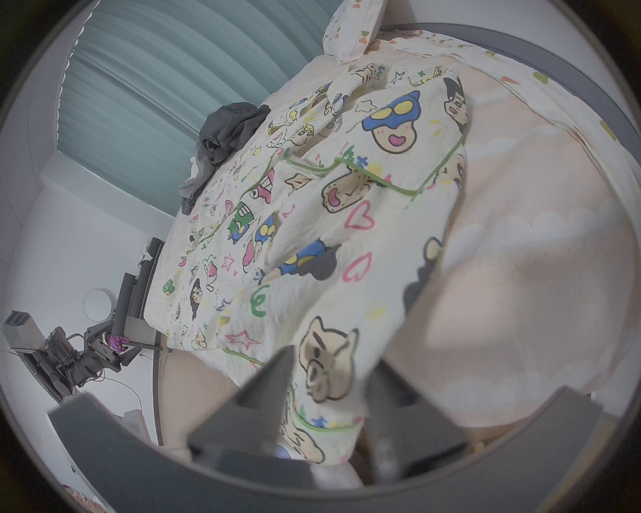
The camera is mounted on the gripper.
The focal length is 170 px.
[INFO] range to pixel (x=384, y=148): 0.101 metres
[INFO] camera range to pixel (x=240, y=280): 0.163 metres
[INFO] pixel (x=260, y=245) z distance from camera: 0.159 metres
